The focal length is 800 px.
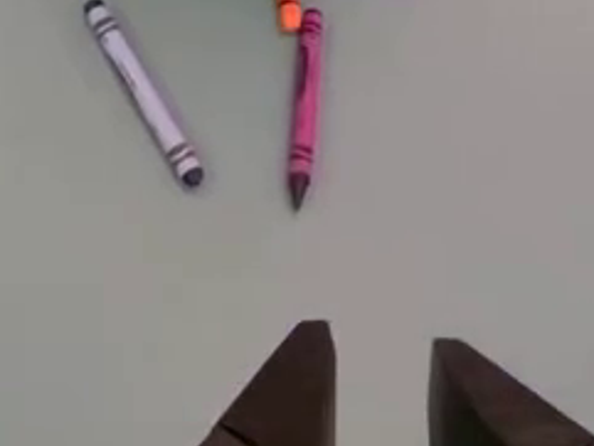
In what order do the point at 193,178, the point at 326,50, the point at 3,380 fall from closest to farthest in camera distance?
the point at 3,380 < the point at 193,178 < the point at 326,50

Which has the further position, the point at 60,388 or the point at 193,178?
the point at 193,178

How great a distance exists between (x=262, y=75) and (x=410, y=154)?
2.44 inches

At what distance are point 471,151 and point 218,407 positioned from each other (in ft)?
0.460

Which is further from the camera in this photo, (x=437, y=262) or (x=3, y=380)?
(x=437, y=262)

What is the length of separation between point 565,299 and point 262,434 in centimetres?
22.3

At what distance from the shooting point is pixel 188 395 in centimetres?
22.6

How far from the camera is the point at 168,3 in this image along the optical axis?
12.14 inches

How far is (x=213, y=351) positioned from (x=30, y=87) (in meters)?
0.114

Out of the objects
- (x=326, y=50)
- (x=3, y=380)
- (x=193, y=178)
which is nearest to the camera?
(x=3, y=380)

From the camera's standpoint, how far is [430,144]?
11.73 inches

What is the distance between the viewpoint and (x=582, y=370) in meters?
0.260

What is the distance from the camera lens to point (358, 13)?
326 mm

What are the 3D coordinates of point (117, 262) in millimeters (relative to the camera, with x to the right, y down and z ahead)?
(-54, 12, 243)

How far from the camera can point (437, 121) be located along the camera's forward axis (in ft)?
1.001

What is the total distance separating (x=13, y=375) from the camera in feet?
0.713

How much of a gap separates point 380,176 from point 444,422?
0.651ft

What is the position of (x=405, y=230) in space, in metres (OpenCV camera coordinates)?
(0.037, 0.003, 0.274)

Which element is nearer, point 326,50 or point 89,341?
point 89,341

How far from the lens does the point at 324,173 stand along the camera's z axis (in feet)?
0.916

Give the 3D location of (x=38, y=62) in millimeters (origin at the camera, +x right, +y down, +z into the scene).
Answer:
(-90, -56, 281)

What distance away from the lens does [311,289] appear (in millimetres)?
254

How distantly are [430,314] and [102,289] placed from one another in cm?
10.4
